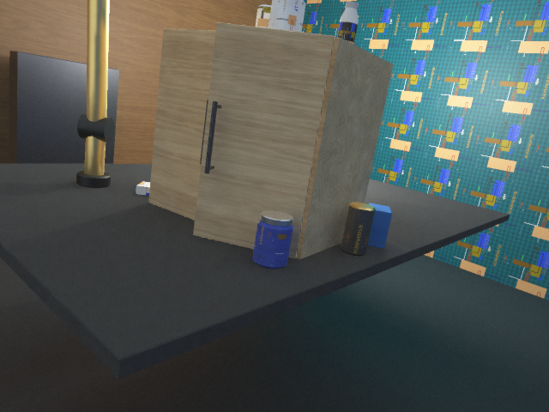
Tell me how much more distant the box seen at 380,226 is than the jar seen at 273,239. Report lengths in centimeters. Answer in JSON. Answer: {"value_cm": 27.0}
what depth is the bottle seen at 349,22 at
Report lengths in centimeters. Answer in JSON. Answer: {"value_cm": 101.4}
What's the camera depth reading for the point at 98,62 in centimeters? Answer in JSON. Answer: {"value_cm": 120.0}
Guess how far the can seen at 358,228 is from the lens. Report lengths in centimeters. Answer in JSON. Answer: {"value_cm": 101.6}
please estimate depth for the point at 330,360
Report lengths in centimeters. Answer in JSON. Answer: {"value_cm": 175.7}
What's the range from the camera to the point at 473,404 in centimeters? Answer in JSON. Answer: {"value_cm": 161.7}
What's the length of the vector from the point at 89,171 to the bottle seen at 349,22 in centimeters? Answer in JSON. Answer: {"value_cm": 86.2}
